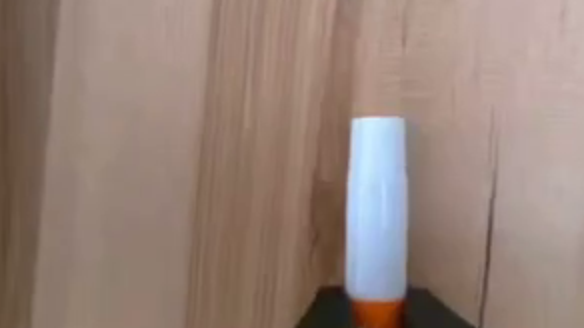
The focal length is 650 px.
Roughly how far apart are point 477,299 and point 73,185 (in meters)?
0.061

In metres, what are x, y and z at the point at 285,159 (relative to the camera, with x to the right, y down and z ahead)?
(-0.001, -0.001, 0.093)

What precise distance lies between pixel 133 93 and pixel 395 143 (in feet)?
0.124

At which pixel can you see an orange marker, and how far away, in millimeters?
(373, 217), 89 millimeters

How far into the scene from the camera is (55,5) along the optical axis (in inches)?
3.71

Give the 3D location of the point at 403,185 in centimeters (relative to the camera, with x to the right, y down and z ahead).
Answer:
(1.6, 0.3, 9.2)

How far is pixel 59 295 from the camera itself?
9.5 cm

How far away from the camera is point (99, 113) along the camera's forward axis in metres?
0.094

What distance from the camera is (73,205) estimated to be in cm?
9.5

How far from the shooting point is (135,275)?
9.4cm

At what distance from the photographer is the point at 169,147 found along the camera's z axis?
0.308 ft

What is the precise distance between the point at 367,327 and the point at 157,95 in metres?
0.044

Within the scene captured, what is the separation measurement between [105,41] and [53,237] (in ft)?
0.096

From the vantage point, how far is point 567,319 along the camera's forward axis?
0.300 feet

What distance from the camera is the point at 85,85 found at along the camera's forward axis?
9.4 centimetres
